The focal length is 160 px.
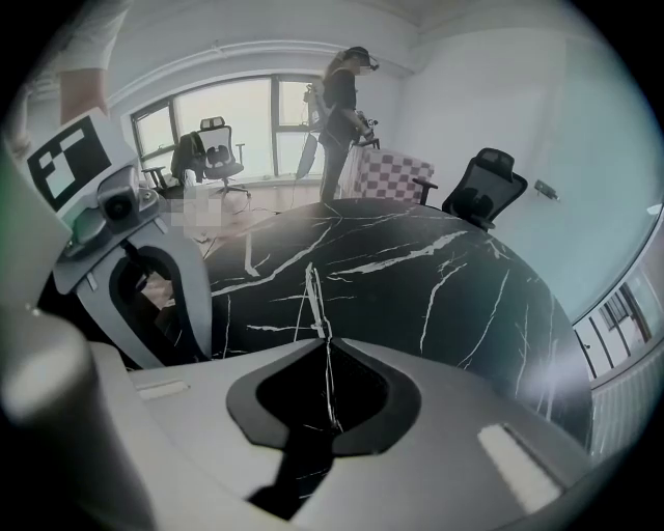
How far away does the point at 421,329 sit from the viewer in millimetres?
147

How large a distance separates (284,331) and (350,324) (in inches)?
2.56

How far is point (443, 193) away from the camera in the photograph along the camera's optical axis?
1573mm

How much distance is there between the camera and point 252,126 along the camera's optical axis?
1855 mm

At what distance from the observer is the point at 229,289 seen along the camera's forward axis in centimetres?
16.6

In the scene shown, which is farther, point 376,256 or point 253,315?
point 376,256

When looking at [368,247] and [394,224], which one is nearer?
[368,247]

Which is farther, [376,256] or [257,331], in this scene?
[376,256]

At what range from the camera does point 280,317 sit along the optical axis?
14.9cm

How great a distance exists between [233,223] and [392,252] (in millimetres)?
1870

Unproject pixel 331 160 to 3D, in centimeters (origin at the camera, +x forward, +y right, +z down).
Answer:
(128.2, -0.1, -93.4)

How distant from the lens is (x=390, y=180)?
3.873 ft

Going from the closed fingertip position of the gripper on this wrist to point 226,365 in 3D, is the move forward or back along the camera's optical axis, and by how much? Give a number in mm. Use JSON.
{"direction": "back", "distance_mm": 52}

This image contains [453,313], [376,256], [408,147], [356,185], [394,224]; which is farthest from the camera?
[408,147]

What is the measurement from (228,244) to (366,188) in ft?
4.038

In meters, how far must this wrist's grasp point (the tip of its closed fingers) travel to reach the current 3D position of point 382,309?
0.086

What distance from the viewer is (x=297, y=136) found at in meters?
2.233

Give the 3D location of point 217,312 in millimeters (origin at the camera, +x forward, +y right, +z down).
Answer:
(143, -126, 57)

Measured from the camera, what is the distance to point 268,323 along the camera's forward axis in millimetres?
143

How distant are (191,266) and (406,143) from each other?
2967 mm

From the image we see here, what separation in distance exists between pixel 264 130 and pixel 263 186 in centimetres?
95.7

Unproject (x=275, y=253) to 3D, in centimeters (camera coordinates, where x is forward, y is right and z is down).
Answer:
(21.7, -8.2, -1.1)

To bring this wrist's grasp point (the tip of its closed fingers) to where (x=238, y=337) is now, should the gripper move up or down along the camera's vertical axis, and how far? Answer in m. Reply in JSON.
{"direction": "down", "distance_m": 0.021}

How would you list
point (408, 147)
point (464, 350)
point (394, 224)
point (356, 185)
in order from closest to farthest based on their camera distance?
point (464, 350)
point (394, 224)
point (356, 185)
point (408, 147)

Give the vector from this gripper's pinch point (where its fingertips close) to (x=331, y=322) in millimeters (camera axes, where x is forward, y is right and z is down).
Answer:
(44, 7, 9)

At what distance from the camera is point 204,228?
4.818 ft

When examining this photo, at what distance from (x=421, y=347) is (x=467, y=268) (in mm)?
195
